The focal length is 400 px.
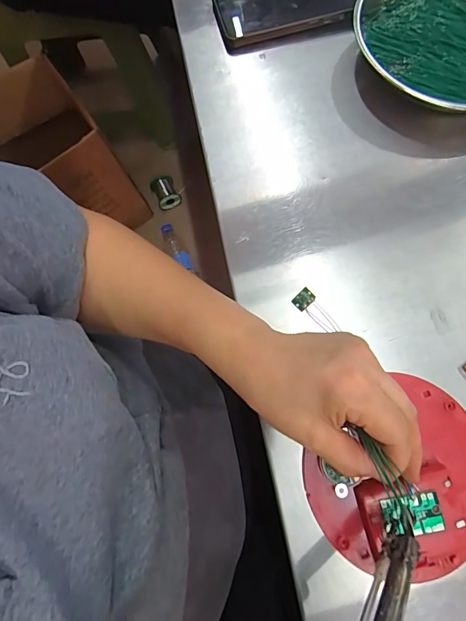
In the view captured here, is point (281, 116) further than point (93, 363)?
Yes

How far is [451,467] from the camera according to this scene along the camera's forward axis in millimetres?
270

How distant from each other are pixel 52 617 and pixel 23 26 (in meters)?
1.062

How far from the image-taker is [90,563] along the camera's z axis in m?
0.257

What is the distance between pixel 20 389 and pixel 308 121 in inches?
12.12

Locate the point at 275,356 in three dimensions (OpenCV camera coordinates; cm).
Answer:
(2.7, 2.5, 24.2)

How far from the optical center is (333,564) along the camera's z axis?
1.180 feet

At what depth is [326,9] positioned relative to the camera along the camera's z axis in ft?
1.170

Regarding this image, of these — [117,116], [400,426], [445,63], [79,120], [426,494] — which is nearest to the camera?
[400,426]

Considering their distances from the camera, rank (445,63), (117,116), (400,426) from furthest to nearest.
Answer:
(117,116) → (445,63) → (400,426)

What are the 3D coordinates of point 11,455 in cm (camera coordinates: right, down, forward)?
(-10.3, 6.6, 21.3)

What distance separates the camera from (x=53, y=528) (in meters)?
0.235

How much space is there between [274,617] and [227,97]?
0.493 metres

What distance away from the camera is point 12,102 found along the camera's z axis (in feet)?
3.061

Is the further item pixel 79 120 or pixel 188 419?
pixel 79 120

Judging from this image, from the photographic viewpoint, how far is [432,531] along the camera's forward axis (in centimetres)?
25.1

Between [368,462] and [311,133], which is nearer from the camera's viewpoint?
[368,462]

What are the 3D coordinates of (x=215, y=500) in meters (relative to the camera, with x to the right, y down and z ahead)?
(-0.013, 0.175, 0.410)

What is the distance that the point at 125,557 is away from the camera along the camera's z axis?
0.308m

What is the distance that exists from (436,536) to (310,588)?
5.87 inches

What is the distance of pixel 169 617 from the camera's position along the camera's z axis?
0.364m

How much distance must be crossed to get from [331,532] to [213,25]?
469 mm

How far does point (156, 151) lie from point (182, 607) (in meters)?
1.106
